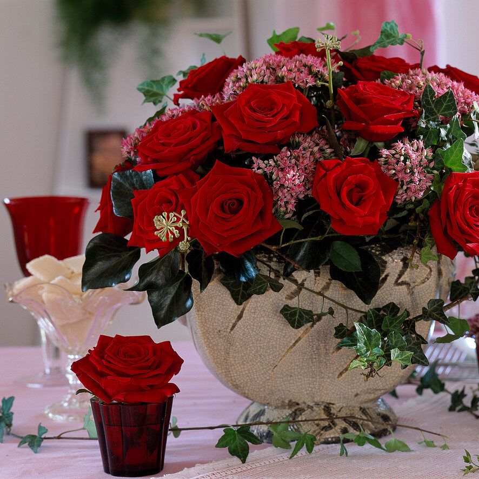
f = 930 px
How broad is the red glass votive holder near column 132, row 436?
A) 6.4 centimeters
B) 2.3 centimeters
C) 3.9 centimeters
A)
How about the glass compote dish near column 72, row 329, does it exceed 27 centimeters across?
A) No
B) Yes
A)
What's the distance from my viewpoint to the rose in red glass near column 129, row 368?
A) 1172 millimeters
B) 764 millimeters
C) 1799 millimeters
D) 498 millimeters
B)
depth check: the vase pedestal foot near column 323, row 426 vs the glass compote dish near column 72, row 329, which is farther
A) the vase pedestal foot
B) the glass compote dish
B)
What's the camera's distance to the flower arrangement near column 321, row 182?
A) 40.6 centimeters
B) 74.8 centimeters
B)
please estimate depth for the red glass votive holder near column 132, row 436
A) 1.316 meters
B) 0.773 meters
B)
